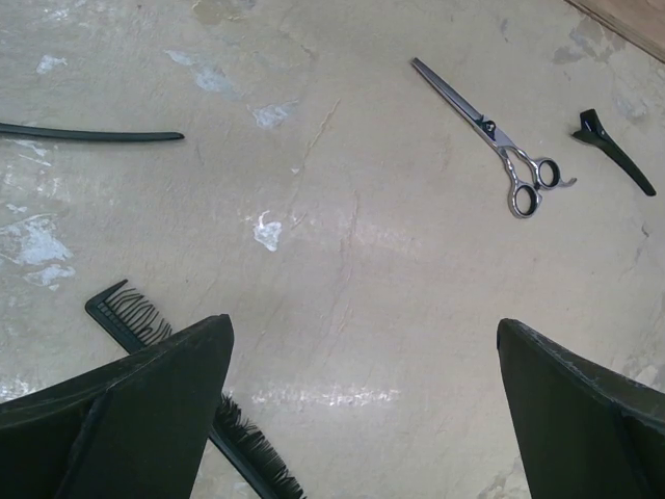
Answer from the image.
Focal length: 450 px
<question>Which way to the scissors near x=498, y=139 from the tool tip, left or right?</question>
<answer>Right</answer>
<question>Report fingertip-to-black comb near x=128, y=316 range. A rough figure will do.</question>
<answer>About 15 centimetres</answer>
<question>Along the gripper's pointing direction, would the scissors near x=498, y=139 lie beyond a 10 centimetres advance?</question>
<answer>Yes</answer>
